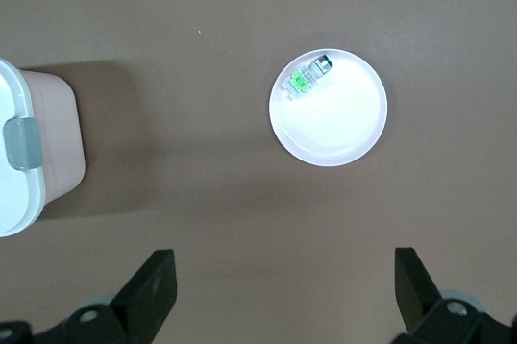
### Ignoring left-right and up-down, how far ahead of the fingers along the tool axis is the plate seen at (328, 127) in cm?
43.7 cm.

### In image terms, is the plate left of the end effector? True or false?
False.

